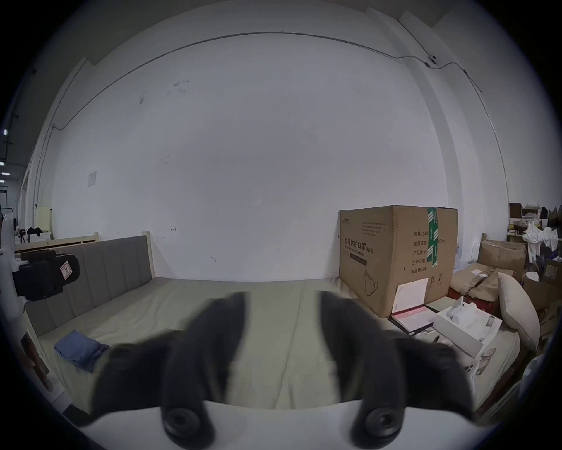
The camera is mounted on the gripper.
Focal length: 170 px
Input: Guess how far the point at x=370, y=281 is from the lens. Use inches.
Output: roughly 28.3 inches
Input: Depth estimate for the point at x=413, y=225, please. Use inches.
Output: roughly 22.0 inches
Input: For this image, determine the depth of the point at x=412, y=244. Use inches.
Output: roughly 22.1 inches
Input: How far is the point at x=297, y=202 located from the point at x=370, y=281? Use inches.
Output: roughly 27.6 inches
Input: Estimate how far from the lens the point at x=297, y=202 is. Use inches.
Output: roughly 45.3 inches
